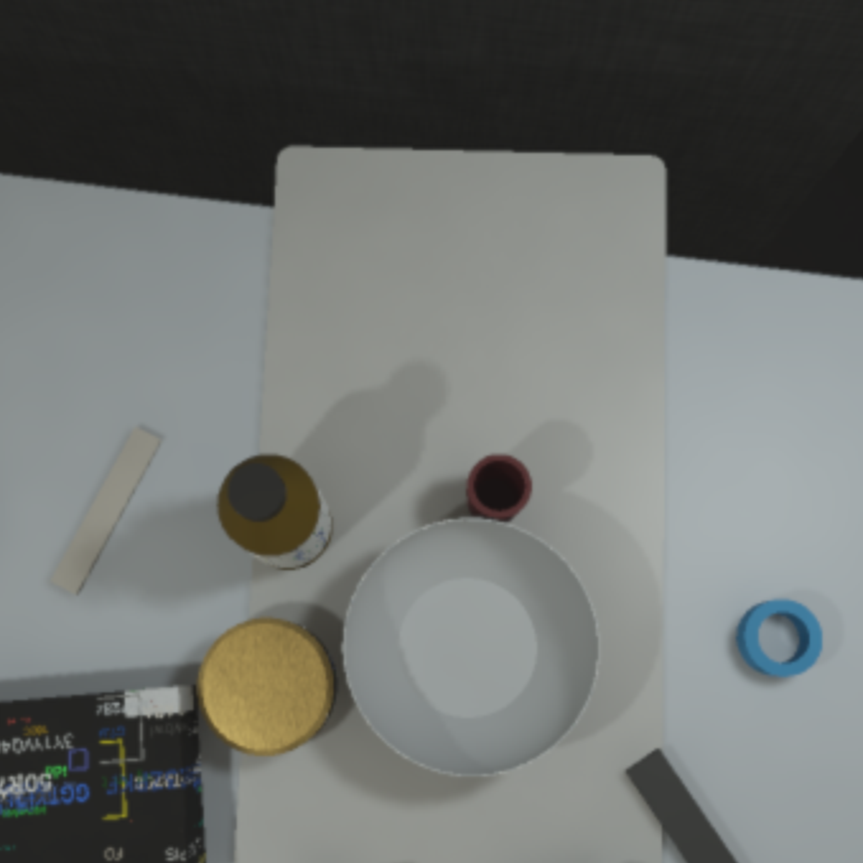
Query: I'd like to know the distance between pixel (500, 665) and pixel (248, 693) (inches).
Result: 6.4
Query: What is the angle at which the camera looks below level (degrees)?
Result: 77
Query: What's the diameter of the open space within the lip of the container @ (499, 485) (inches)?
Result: 1.2
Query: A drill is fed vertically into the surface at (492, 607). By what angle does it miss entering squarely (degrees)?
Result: 0
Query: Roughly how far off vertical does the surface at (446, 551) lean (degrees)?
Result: 37
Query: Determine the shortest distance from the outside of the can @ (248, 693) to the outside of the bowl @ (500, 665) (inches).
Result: 0.6
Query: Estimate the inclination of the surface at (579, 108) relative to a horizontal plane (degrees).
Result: 90
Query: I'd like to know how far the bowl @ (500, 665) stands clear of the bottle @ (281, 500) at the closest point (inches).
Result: 1.4
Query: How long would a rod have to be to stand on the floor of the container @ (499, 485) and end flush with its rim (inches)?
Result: 2.0
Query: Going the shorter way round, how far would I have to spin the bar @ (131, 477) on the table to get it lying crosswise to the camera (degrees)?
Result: 63
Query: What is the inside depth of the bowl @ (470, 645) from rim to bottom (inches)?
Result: 2.1
